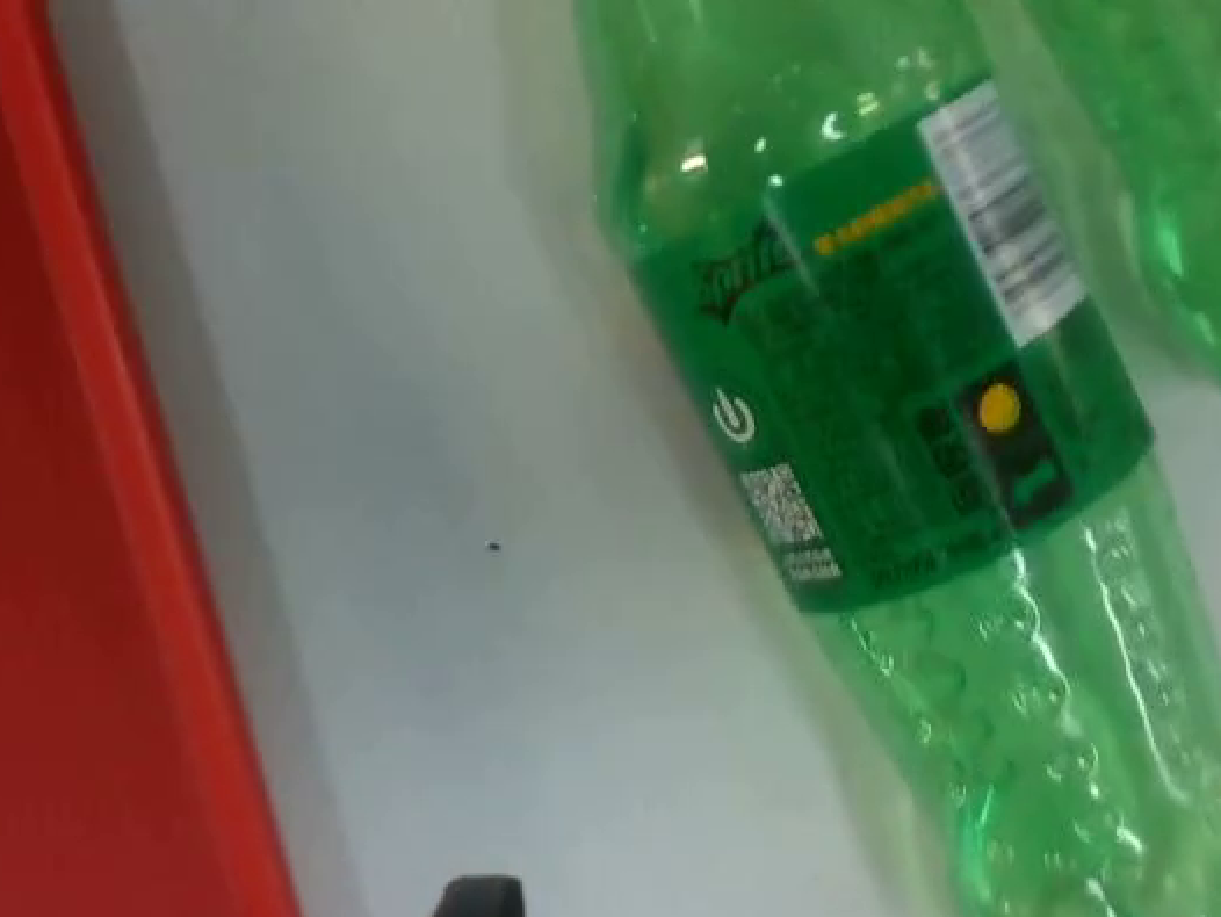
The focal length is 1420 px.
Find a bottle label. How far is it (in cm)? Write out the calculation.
Position in the image: (892, 347)
Opposite edges: (808, 172), (999, 554)
Span in pixels = sqrt((999 - 808)^2 + (554 - 172)^2) = 427 px
Physical span ≈ 5.7 cm
Depth = focal length * physical span / span in pixels = 1420 * 5.7 / 427 = 19.0 cm
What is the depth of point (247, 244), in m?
0.227
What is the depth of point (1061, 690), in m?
0.200
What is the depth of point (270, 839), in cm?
23.3
